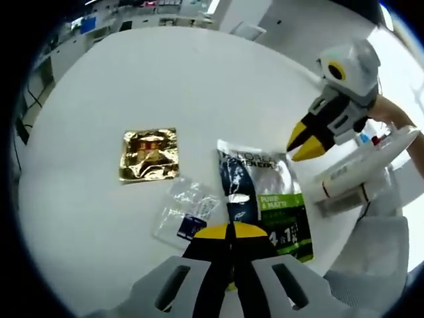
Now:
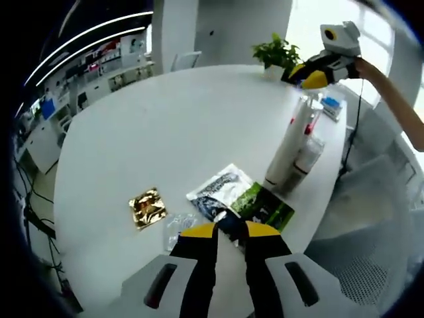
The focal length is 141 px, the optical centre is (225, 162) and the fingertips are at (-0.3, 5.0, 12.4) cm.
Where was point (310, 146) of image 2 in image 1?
[386, 174]
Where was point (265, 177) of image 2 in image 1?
[324, 183]
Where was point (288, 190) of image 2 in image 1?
[333, 210]
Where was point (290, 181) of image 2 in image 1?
[345, 201]
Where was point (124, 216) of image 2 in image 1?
[112, 155]
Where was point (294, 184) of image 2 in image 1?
[347, 206]
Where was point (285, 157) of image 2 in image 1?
[364, 173]
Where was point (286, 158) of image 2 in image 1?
[364, 174]
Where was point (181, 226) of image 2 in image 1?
[194, 206]
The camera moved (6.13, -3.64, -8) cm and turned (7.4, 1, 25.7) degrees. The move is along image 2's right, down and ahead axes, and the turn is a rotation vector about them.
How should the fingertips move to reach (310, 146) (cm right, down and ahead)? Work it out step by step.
Same point in image 1: (386, 174)
Lens distortion: too large to triangulate
Depth ≈ 16.8 cm
Right of the camera ≈ 11.8 cm
Down from the camera ≈ -2.2 cm
Offset = (right, down, depth) − fingertips = (11.8, -2.2, 16.8) − (-0.3, 5.0, 12.4) = (12.1, -7.2, 4.4) cm
Would the fingertips close on that exact spot? no
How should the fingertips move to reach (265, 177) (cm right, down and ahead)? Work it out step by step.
Same point in image 1: (324, 183)
Lens distortion: too large to triangulate
Depth ≈ 23.3 cm
Right of the camera ≈ 7.0 cm
Down from the camera ≈ 2.4 cm
Offset = (right, down, depth) − fingertips = (7.0, 2.4, 23.3) − (-0.3, 5.0, 12.4) = (7.3, -2.6, 10.9) cm
Would the fingertips close on that exact spot? no
